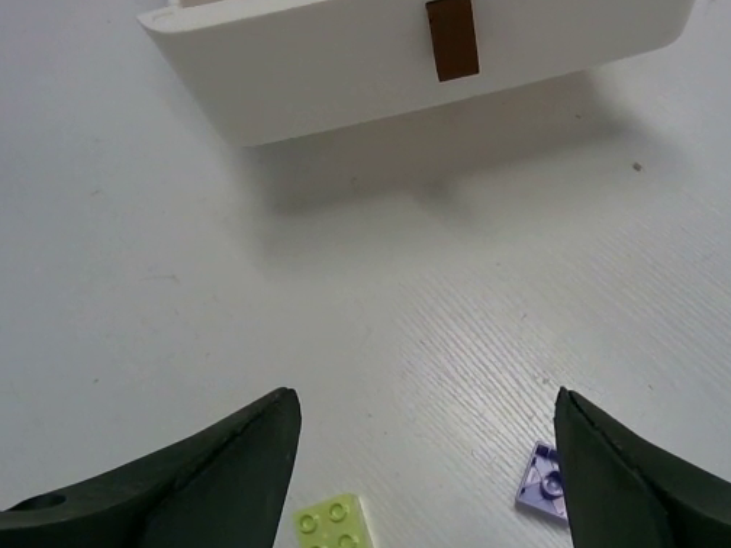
- State whether the drawer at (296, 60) appears left or right of the gripper.
- Left.
- How far sideways must you move the gripper to be aligned with the yellow-green lego at (331, 528) in centimetres?
- 5.4 cm to the left.
- What distance along the pointing axis separates the jaws from the drawer in centimetres?
- 18.7 cm.
- How far in front of the tool tip does the yellow-green lego at (331, 528) sit along the gripper's axis, ignoring sideways offset in centimetres?
- 2.6 cm.
